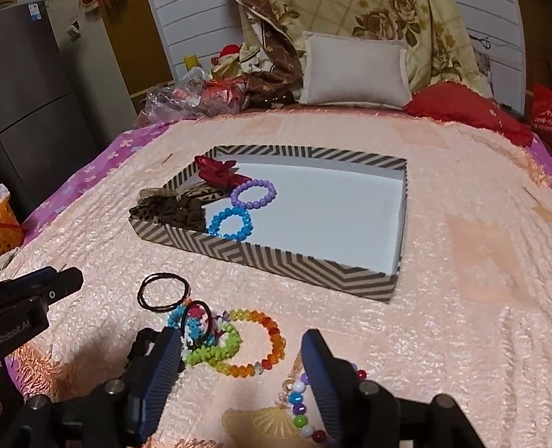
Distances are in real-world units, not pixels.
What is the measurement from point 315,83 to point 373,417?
1.049 meters

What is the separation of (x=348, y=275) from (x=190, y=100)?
1047mm

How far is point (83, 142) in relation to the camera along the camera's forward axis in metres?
1.246

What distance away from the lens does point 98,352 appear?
0.208m

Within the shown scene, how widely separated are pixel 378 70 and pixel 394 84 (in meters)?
0.078

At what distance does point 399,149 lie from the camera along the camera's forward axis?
0.473 metres

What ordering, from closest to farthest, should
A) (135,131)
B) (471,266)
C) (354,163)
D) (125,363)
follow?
(125,363)
(471,266)
(354,163)
(135,131)

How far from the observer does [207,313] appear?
226 millimetres

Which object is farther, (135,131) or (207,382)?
(135,131)

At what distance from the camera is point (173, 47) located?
1137 millimetres

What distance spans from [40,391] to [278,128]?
0.670 m

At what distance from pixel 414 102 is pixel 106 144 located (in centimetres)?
185.3

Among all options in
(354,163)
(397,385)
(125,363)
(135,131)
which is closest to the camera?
(397,385)

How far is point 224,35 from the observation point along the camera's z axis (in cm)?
105.7

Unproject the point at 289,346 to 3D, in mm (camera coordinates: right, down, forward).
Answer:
(13, 98, 203)

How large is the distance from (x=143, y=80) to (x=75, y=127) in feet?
1.549

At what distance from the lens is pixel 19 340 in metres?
0.080

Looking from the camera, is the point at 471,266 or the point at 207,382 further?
the point at 471,266

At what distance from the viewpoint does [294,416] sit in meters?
0.156

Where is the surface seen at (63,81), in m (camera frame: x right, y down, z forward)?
(-1.123, -0.873, 1.029)

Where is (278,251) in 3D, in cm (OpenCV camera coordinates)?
(0.2, 2.4, 24.0)

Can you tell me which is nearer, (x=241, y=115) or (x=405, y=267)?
(x=405, y=267)

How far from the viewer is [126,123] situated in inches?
59.00
